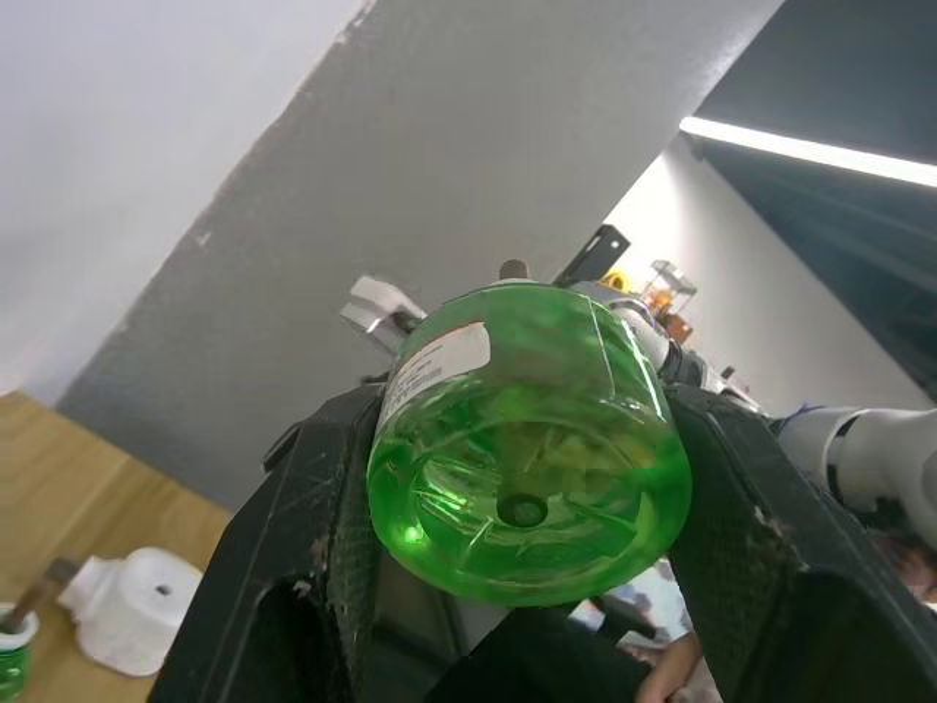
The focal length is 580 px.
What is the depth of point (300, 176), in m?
0.62
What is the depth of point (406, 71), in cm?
62.8
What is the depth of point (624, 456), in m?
0.07
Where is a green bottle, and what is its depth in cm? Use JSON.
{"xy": [529, 467], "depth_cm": 7.5}
